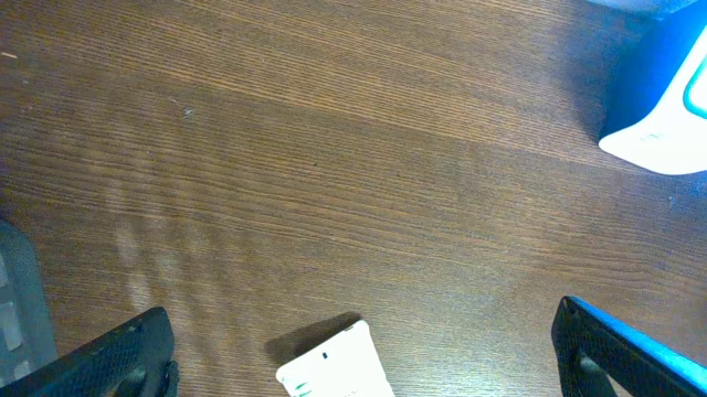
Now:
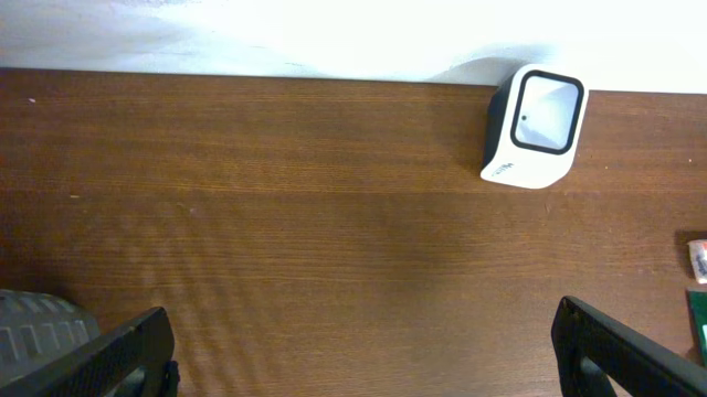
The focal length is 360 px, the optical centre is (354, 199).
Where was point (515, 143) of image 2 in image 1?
[686, 108]
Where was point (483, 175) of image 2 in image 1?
[602, 142]
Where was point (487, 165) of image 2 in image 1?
[620, 131]
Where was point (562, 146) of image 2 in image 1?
out of view
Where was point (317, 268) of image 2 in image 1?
[355, 227]
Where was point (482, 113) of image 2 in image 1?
[618, 52]
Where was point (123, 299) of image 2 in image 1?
[75, 222]
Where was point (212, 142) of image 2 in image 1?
[231, 14]
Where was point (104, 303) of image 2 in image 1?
[46, 224]
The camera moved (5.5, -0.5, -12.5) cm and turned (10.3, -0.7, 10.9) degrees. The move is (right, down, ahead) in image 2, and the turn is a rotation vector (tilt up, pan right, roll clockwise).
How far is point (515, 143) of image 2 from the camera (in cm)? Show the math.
Same point in image 1: (686, 108)
Lens distortion: small
With the camera's turn undone = (686, 108) rotated by (-10.3, 0.7, -10.9) degrees = (663, 115)
Parallax in x = 663 − 515 = 148 px
Pixels from centre = 663 − 354 = 309 px
Depth = (focal length × move right − pixels from centre × move ahead) / parallax = (360 × 5.5 − 309 × (-12.5)) / 148 = (1980 − (-3862.5)) / 148 = 5842.5 / 148 = 39.5 cm
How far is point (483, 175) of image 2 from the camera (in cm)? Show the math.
Same point in image 1: (602, 142)
Lens distortion: small
With the camera's turn undone = (602, 142) rotated by (-10.3, 0.7, -10.9) degrees = (594, 161)
Parallax in x = 594 − 483 = 111 px
Pixels from centre = 594 − 354 = 240 px
Depth = (focal length × move right − pixels from centre × move ahead) / parallax = (360 × 5.5 − 240 × (-12.5)) / 111 = (1980 − (-3000)) / 111 = 4980 / 111 = 44.9 cm
